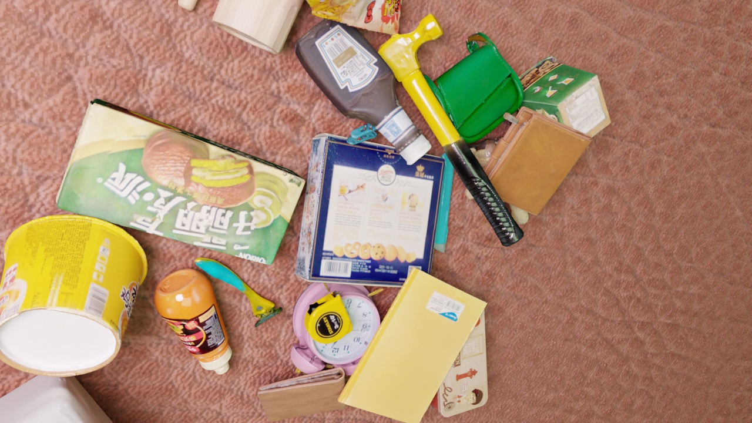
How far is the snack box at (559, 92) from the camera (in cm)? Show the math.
Endpoints: (519, 77), (610, 120)
Physical size ~ 14.6 cm
Size in pixels = sqrt((610 - 519)**2 + (120 - 77)**2) = 101 px
Focal length ~ 540 px
Distance = focal length * physical size / size in pixels = 540 * 14.6 / 101 = 78.1 cm
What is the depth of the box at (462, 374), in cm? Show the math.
Endpoints: (484, 313), (432, 405)
Physical size ~ 16.3 cm
Size in pixels = sqrt((484 - 432)**2 + (405 - 313)**2) = 106 px
Distance = focal length * physical size / size in pixels = 540 * 16.3 / 106 = 83.0 cm
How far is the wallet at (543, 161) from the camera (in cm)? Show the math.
Endpoints: (559, 122), (506, 203)
Physical size ~ 13.1 cm
Size in pixels = sqrt((559 - 506)**2 + (203 - 122)**2) = 97 px
Distance = focal length * physical size / size in pixels = 540 * 13.1 / 97 = 72.9 cm
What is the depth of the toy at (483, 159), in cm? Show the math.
Endpoints: (483, 140), (520, 225)
Physical size ~ 13.8 cm
Size in pixels = sqrt((520 - 483)**2 + (225 - 140)**2) = 93 px
Distance = focal length * physical size / size in pixels = 540 * 13.8 / 93 = 80.1 cm
